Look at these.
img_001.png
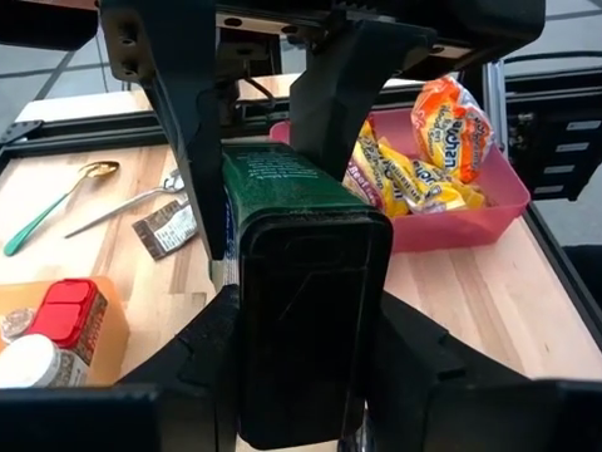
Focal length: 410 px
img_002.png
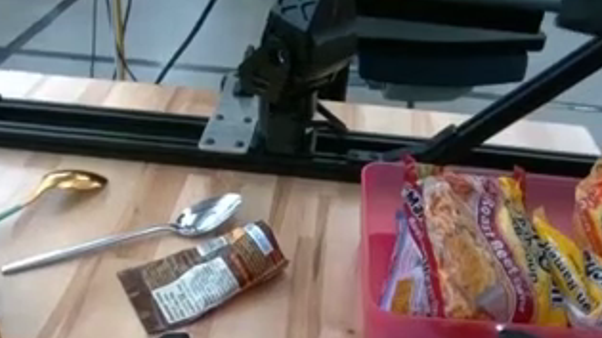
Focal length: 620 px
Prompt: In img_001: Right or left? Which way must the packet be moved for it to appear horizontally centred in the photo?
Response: Left.

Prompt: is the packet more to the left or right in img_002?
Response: Left.

